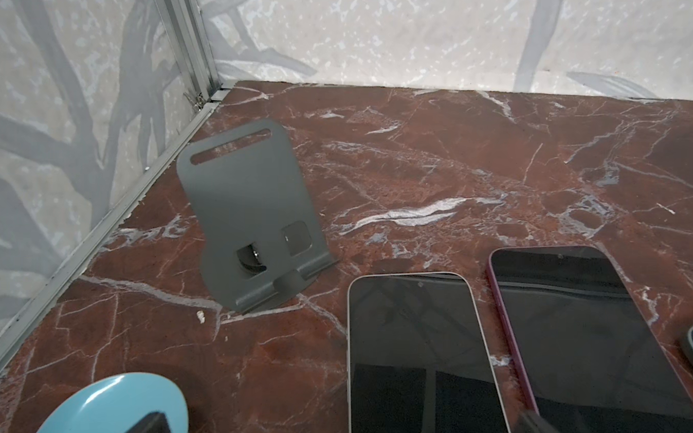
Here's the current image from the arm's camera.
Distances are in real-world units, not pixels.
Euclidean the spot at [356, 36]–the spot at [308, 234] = 29.4 cm
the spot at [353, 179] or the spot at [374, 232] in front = the spot at [374, 232]
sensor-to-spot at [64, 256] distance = 30.7 cm
